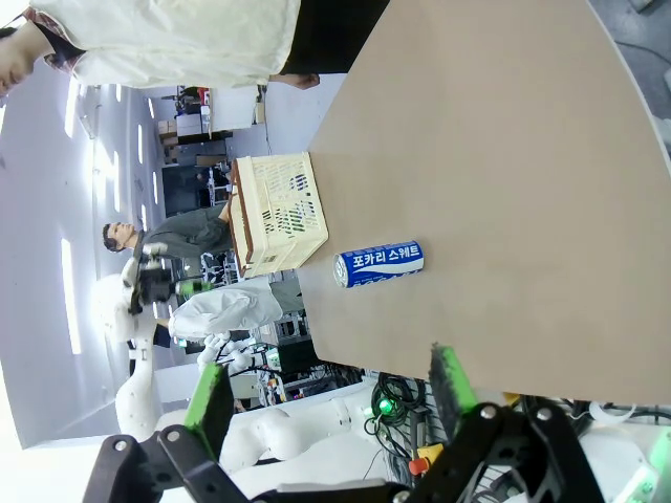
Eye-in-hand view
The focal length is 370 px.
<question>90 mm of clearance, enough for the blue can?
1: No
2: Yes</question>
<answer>2</answer>
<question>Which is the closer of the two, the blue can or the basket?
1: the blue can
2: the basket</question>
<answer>1</answer>
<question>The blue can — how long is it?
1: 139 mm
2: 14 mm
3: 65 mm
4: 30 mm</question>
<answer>1</answer>
